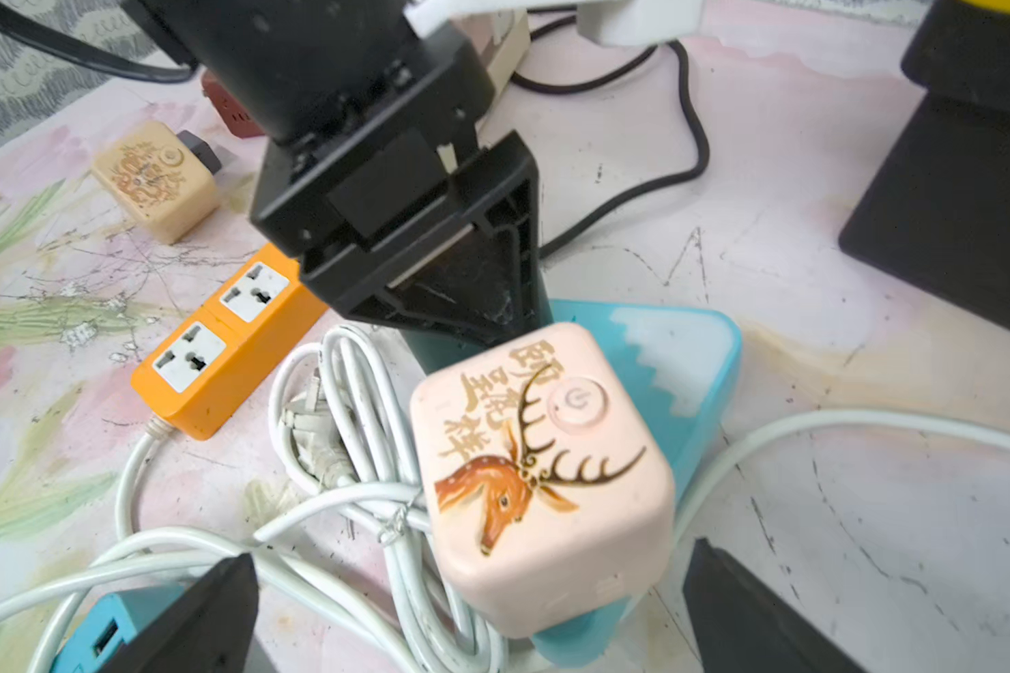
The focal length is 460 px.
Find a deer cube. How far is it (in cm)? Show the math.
Position in the image: (547, 476)
Edge pixels: (431, 521), (652, 438)
Span in pixels = sqrt((652 - 431)^2 + (521 - 438)^2) = 236 px
True span ≈ 5.2 cm
Depth = focal length * true span / span in pixels = 460 * 5.2 / 236 = 10.1 cm
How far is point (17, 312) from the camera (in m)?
0.355
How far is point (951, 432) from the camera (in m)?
0.203
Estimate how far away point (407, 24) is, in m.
0.120
